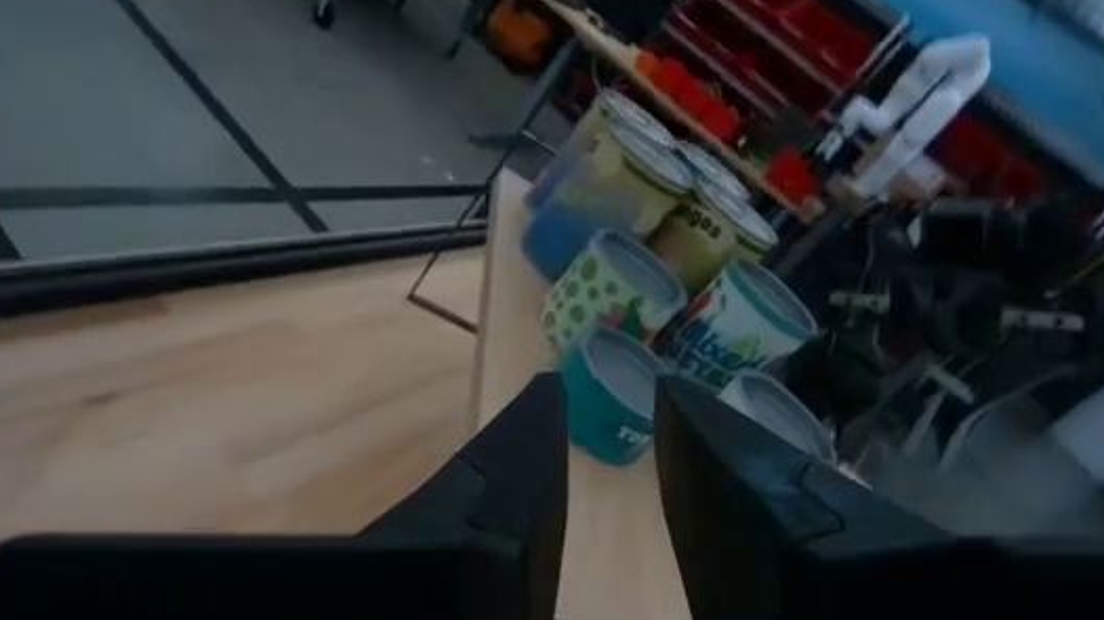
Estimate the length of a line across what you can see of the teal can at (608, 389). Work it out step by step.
Real size ≈ 6.5 cm
Edge pixels: (595, 456), (620, 330)
Size in the image = √((620 − 595)² + (456 − 330)²) = 128 px
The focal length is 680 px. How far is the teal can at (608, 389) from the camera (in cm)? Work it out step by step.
Depth = focal length × real size / size in the image = 680 × 6.5 / 128 = 34.5 cm
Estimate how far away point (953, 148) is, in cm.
350.7
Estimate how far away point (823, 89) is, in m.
3.693
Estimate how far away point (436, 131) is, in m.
3.188
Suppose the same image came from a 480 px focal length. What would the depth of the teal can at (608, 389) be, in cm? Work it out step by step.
Depth = focal length × real size / size in the image = 480 × 6.5 / 128 = 24.4 cm
